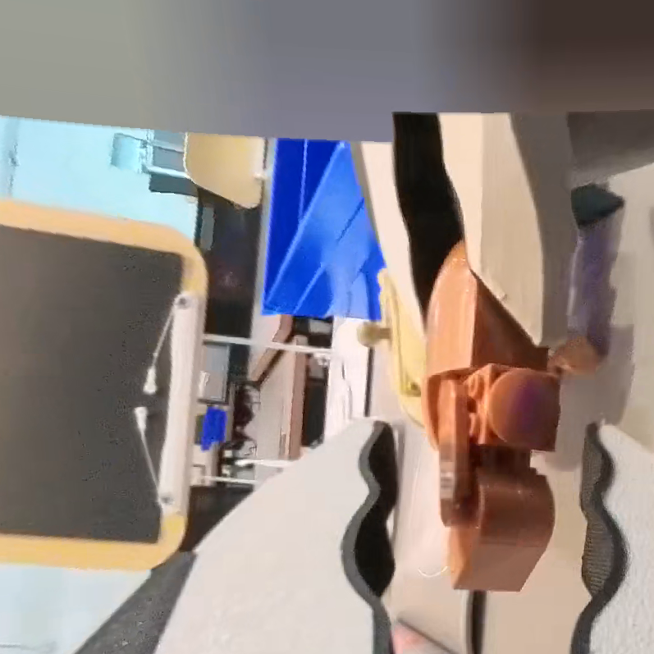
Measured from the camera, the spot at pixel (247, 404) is 420.3 cm away.
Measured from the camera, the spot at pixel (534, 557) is 12.3 cm away.
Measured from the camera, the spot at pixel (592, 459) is 10.9 cm away.
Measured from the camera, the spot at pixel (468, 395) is 13.3 cm away.
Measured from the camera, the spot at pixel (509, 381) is 12.6 cm away.
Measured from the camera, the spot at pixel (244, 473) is 395.3 cm away.
